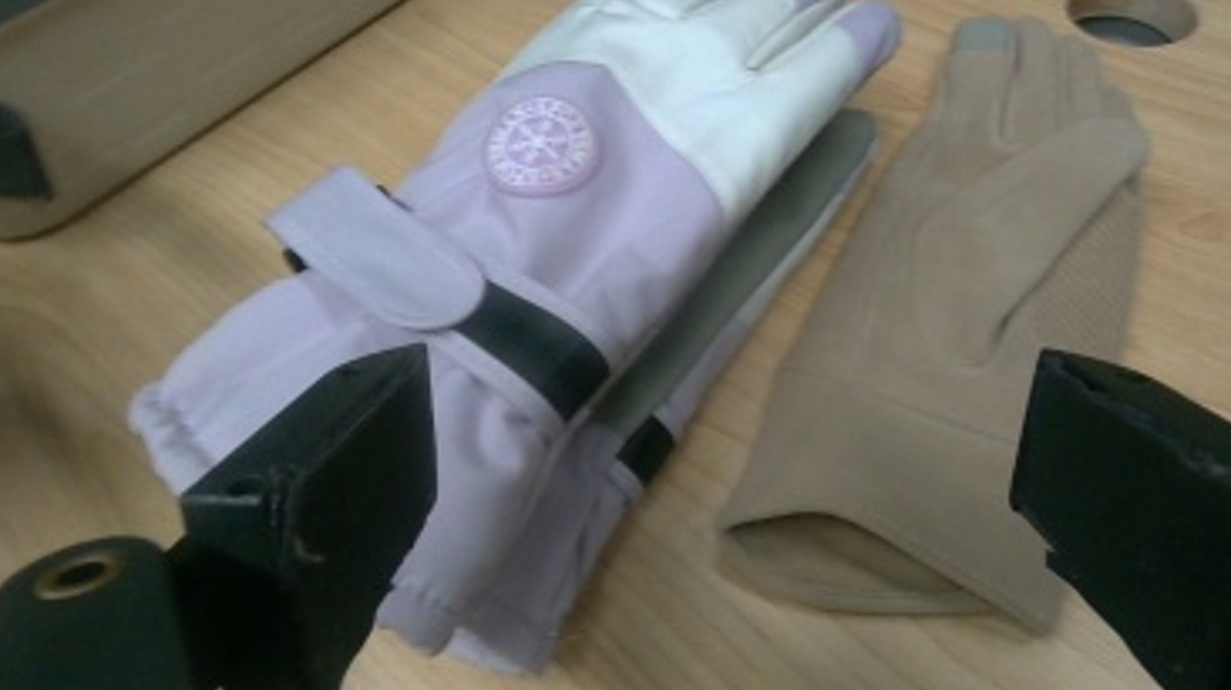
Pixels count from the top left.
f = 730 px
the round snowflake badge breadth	3cm
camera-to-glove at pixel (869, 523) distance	18cm
